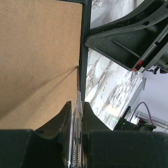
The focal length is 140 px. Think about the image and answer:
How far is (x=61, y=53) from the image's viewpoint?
169 mm

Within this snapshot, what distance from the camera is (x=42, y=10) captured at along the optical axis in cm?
13.1

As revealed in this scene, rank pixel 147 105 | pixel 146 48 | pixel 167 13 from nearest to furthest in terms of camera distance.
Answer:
1. pixel 167 13
2. pixel 146 48
3. pixel 147 105

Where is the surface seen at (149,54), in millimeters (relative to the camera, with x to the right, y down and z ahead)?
(95, -42, 204)

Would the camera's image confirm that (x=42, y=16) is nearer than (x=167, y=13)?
Yes

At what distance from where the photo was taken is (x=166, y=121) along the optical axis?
0.85 m

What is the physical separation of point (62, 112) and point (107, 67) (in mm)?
230

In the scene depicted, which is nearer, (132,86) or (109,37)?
(109,37)

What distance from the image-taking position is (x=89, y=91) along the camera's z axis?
0.924 ft

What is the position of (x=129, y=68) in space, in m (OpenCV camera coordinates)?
(0.068, -0.023, 0.209)

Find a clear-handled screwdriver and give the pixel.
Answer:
[77,143]

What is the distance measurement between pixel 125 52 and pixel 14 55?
0.15 m

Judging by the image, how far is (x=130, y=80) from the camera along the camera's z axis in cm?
53.3

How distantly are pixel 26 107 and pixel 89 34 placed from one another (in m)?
0.12

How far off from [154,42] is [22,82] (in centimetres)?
16.9

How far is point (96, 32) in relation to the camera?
0.657 ft

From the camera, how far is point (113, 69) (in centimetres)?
35.4

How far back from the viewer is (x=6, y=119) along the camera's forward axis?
0.445ft
